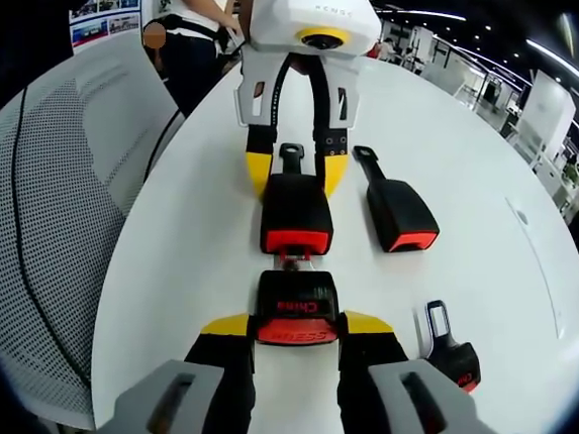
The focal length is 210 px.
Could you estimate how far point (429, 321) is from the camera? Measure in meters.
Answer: 0.126 meters, roughly.
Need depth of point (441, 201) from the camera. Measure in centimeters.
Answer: Maybe 22.8 centimeters.
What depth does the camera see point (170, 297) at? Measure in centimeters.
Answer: I'd say 13.1 centimeters.
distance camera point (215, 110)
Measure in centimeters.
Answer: It's 34.1 centimeters away.
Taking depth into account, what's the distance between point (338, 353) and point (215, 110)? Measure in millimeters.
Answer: They're about 398 millimeters apart.
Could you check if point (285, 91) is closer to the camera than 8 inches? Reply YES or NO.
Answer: NO
